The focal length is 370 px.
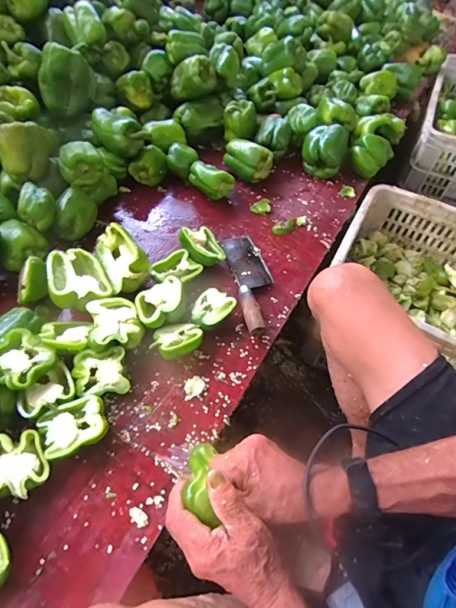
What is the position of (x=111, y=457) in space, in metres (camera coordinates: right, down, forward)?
(-0.158, 0.208, 0.495)

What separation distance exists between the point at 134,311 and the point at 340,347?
0.32m

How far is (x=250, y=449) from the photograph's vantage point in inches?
15.40

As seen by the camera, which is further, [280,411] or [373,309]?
[280,411]

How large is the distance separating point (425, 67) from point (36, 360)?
123.1 cm

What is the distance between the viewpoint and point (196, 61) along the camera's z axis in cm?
77.7

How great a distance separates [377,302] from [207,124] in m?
0.59

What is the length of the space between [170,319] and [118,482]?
9.60 inches

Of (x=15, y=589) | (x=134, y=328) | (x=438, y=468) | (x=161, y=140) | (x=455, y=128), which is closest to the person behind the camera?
(x=438, y=468)

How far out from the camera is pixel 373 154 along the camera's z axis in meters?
0.81

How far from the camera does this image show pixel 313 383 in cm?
87.7

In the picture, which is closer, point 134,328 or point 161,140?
point 134,328

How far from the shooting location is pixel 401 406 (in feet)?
1.52

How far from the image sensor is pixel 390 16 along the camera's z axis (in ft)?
3.48

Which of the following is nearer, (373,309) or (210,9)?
(373,309)

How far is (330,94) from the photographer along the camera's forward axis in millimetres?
912

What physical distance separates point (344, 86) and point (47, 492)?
3.500 ft

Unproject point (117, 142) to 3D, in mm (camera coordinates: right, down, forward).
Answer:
(-220, -322, 728)

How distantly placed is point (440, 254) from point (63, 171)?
847mm

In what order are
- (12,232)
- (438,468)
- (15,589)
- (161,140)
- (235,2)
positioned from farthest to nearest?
(235,2), (161,140), (12,232), (15,589), (438,468)

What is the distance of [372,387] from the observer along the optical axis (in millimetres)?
492

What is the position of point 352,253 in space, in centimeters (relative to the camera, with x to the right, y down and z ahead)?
(30.7, -12.5, 90.0)

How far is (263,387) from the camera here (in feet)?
2.83
